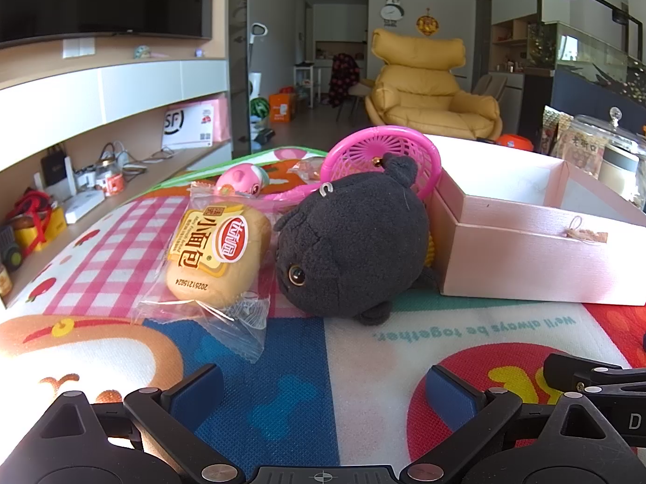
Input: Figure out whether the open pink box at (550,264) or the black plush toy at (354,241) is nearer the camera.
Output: The black plush toy is in front.
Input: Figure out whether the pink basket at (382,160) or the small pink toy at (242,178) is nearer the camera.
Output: The pink basket is in front.
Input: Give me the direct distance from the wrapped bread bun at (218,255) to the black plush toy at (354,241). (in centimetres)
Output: roughly 7.1 centimetres
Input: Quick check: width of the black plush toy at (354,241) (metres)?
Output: It measures about 0.080 metres.
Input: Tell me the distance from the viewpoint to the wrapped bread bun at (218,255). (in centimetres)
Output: Its depth is about 17.9 centimetres.
